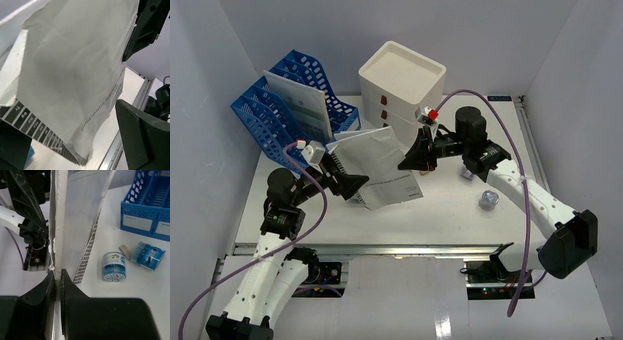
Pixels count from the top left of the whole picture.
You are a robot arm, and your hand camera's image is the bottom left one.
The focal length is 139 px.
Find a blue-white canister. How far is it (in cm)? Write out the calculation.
Position in the image: (113, 266)
Edges: (113, 251), (113, 281)
Apparent size = 281 - 251 = 30 px
Real size: about 9.1 cm
Depth = focal length * real size / apparent size = 139 * 9.1 / 30 = 42.2 cm
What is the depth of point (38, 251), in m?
0.579
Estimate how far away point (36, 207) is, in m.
0.196
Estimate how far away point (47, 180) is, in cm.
24.9
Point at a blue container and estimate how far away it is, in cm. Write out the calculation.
Position in the image: (147, 255)
Edges: (143, 265), (151, 246)
Apparent size = sqrt((151 - 143)^2 + (265 - 246)^2) = 21 px
Real size: about 6.0 cm
Depth = focal length * real size / apparent size = 139 * 6.0 / 21 = 39.7 cm
